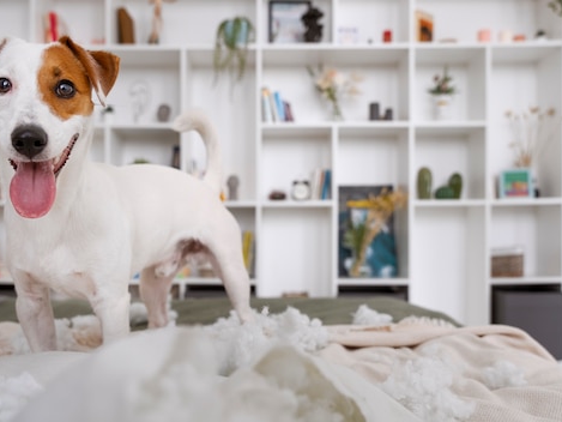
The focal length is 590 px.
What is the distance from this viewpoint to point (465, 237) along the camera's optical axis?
367cm

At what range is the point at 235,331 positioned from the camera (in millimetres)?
982

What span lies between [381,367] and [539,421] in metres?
0.34

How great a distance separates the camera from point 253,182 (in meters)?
3.53

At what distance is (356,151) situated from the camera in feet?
11.9

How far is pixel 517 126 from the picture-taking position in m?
3.61

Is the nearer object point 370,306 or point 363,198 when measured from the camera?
point 370,306

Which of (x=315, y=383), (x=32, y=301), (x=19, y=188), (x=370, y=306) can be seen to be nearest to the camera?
(x=315, y=383)

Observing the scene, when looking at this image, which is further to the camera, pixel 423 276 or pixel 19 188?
pixel 423 276

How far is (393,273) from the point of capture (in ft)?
11.5

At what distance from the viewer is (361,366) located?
1.12m

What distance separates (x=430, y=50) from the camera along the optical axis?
10.9 ft

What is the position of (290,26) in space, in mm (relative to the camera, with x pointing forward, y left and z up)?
(3462, -55, 1075)

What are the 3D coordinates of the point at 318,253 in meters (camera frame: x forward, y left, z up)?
(3.62, -0.23, -0.26)

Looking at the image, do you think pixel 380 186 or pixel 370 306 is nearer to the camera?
pixel 370 306

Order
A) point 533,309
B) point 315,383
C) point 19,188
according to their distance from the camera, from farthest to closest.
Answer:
point 533,309
point 19,188
point 315,383

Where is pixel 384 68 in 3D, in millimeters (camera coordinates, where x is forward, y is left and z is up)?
(3616, -623, 860)

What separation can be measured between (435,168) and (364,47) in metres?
0.89

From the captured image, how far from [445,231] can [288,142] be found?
3.63 ft

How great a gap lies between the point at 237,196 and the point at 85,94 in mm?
2458

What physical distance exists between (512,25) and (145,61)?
2202mm

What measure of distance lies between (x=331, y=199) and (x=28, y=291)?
2492mm

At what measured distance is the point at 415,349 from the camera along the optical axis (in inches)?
52.0
